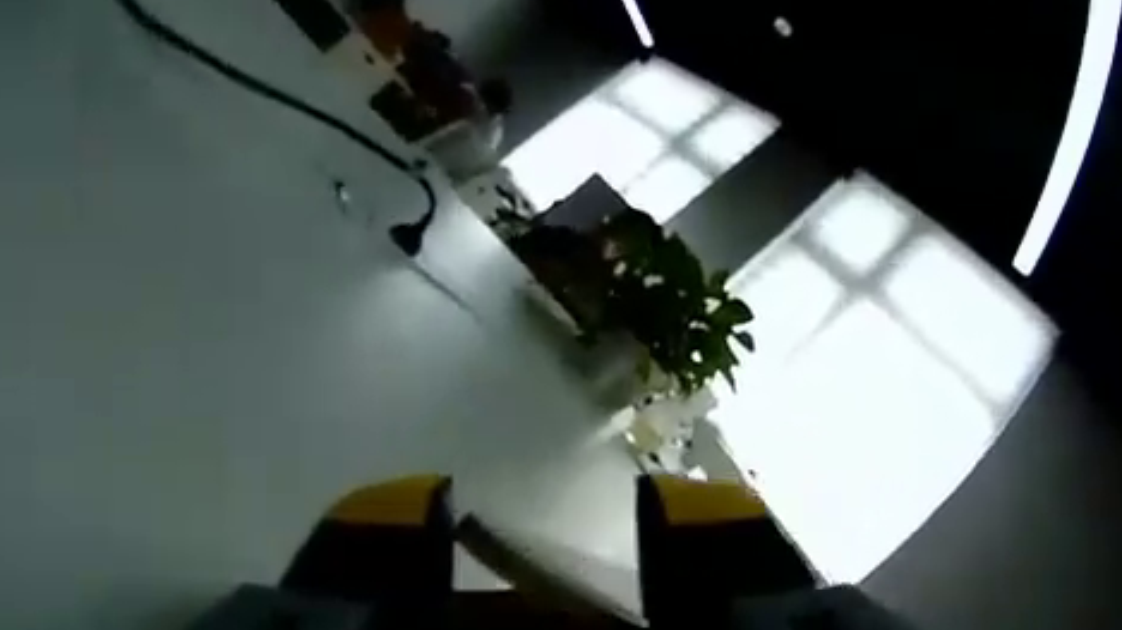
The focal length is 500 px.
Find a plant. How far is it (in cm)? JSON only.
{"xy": [682, 312], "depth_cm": 100.0}
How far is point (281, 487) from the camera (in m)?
0.141
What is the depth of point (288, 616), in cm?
5.4
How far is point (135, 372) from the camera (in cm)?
11.2
